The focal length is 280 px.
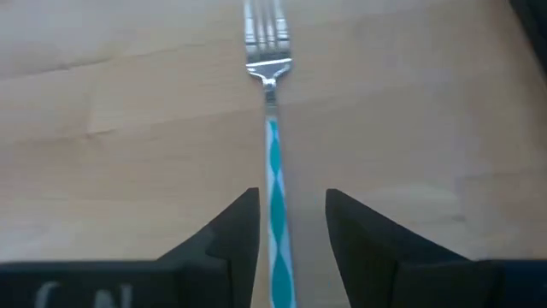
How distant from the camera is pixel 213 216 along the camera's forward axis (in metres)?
0.14

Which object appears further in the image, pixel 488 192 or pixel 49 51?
pixel 49 51

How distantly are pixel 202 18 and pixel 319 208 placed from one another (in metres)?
0.14

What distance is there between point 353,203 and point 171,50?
0.502 ft

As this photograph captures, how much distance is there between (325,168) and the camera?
0.14m

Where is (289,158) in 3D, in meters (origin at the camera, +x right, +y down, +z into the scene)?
(0.008, 0.002, 0.143)

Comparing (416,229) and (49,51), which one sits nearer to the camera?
(416,229)

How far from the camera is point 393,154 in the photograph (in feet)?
0.44

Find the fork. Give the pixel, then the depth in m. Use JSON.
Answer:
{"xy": [271, 128], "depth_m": 0.149}

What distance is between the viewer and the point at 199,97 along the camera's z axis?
16.3cm

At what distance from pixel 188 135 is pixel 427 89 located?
130mm

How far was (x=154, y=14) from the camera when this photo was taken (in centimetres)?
19.0

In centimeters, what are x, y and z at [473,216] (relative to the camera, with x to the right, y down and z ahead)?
(8.9, 2.7, 12.1)

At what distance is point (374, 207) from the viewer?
0.13 m

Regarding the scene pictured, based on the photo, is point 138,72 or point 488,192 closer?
point 488,192

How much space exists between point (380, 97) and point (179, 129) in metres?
0.11

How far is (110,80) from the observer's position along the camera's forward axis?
0.585 feet

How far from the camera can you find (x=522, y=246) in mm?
115
